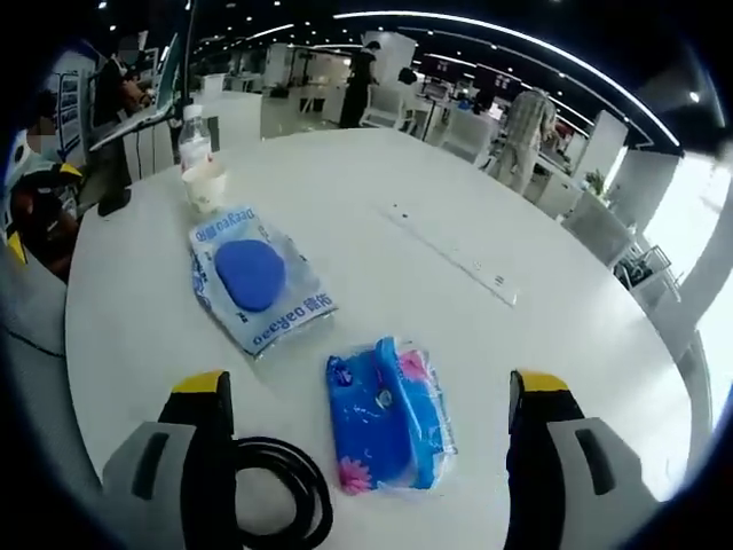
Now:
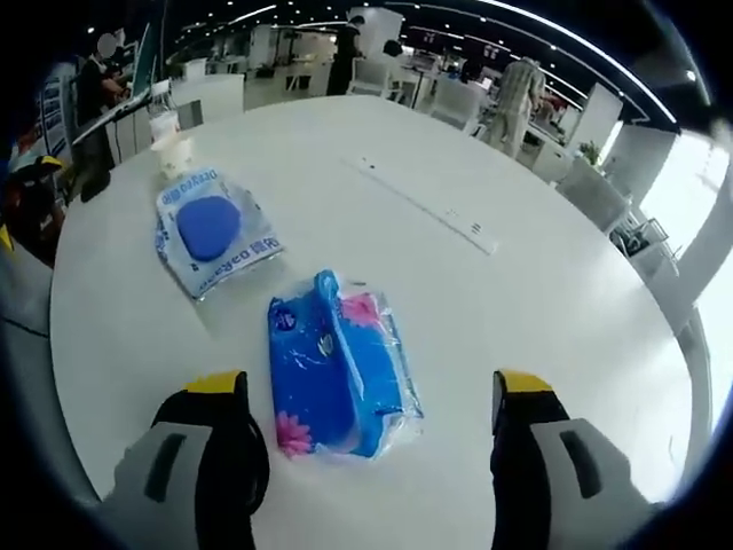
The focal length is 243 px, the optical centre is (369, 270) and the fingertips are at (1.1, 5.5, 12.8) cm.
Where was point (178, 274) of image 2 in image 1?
[224, 323]
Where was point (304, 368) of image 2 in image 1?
[365, 421]
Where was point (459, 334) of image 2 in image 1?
[487, 381]
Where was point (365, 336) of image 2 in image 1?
[415, 389]
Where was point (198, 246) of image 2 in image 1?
[244, 295]
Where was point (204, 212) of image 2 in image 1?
[246, 257]
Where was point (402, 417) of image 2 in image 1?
[445, 455]
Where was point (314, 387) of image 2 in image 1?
[374, 435]
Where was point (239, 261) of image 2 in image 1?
[296, 319]
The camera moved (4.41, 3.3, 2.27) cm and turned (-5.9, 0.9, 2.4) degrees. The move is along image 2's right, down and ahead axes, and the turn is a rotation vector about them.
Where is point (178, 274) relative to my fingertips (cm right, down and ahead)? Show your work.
In image 1: (224, 323)
Lens distortion: too large to triangulate
Depth by eye ≈ 18.2 cm
Right of the camera ≈ -18.7 cm
Down from the camera ≈ 0.4 cm
Offset = (right, down, depth) − fingertips = (-18.7, 0.4, 18.2) − (1.1, 5.5, 12.8) = (-19.8, -5.1, 5.4) cm
Would closing now pinch that exact spot? no
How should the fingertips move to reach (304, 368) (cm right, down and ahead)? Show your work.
In image 1: (365, 421)
Lens distortion: too large to triangulate
Depth by eye ≈ 15.6 cm
Right of the camera ≈ -4.6 cm
Down from the camera ≈ 6.9 cm
Offset = (right, down, depth) − fingertips = (-4.6, 6.9, 15.6) − (1.1, 5.5, 12.8) = (-5.7, 1.4, 2.8) cm
Would closing now pinch that exact spot? no
